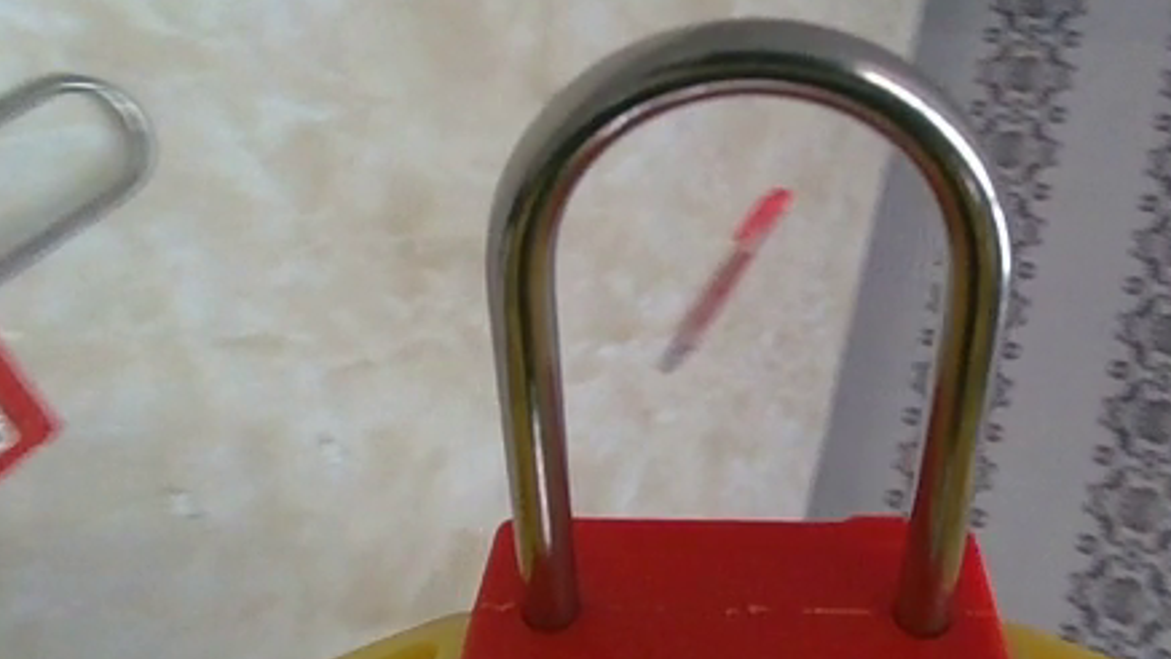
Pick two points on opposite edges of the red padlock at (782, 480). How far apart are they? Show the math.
Actual size ~ 3.2 cm
Edge pixels: (513, 480), (971, 480)
Apparent size = 971 - 513 = 458 px
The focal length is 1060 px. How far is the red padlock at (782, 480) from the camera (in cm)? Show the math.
Distance = focal length * actual size / apparent size = 1060 * 3.2 / 458 = 7.4 cm
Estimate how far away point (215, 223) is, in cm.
27.3
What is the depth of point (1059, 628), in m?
0.690
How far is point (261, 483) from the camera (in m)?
0.300
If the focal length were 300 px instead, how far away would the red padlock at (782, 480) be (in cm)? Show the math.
Distance = focal length * actual size / apparent size = 300 * 3.2 / 458 = 2.1 cm
